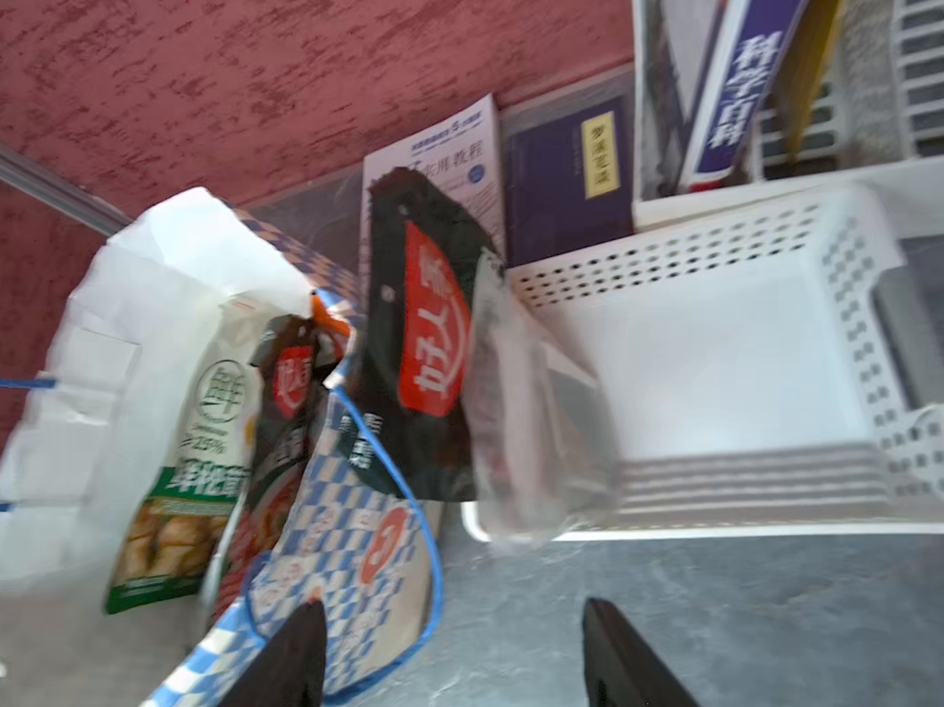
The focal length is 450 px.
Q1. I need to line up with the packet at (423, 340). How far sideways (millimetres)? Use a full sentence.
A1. The arm's lateral step to align the jaws with the packet at (423, 340) is 14 millimetres to the left.

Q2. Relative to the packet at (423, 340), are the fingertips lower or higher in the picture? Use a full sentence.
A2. The fingertips are lower in the picture.

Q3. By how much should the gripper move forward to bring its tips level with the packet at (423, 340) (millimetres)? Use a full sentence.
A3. Along the gripper's pointing direction, the packet at (423, 340) lies ahead of the fingertips by 160 millimetres.

